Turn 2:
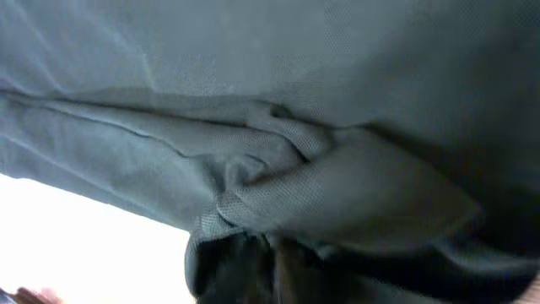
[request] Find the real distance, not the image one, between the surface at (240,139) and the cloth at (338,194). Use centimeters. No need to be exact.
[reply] 5
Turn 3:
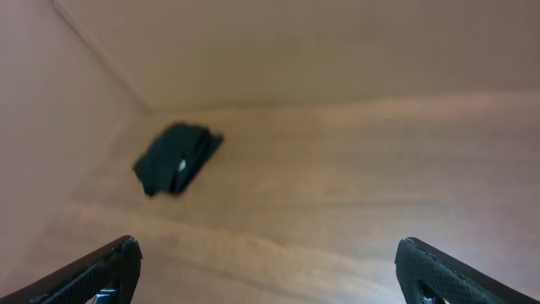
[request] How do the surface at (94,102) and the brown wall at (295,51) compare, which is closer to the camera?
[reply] brown wall at (295,51)
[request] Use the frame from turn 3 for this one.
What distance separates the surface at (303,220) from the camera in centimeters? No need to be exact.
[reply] 52
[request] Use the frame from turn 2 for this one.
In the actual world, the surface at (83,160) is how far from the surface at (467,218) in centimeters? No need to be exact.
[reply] 21
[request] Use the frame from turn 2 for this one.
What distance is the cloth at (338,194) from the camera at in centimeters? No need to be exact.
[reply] 10
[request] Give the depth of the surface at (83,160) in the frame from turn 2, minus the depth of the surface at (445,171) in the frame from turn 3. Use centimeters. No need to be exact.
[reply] -30
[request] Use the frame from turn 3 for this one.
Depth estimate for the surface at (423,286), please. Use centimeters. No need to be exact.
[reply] 8
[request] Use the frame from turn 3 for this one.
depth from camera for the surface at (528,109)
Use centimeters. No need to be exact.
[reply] 49
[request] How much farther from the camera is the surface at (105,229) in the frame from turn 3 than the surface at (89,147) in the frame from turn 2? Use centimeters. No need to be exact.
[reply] 55
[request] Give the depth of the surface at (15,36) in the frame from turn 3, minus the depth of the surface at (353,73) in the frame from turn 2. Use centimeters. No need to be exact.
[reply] 65
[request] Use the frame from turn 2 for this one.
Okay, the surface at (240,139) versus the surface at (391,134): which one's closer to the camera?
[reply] surface at (391,134)
